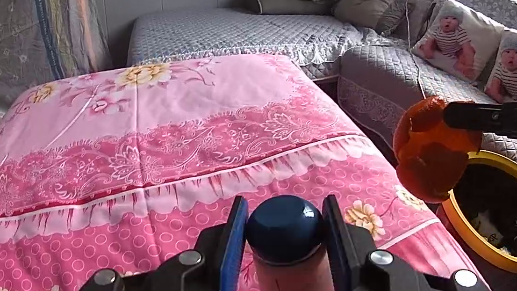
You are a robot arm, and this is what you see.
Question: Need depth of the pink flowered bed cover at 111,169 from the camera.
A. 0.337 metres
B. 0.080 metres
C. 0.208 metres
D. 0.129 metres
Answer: A

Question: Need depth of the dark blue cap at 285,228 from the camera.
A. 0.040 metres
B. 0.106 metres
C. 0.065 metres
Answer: B

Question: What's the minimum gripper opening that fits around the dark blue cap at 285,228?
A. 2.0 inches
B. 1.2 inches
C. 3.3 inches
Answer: B

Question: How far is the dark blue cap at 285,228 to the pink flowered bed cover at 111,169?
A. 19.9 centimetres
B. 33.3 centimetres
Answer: B

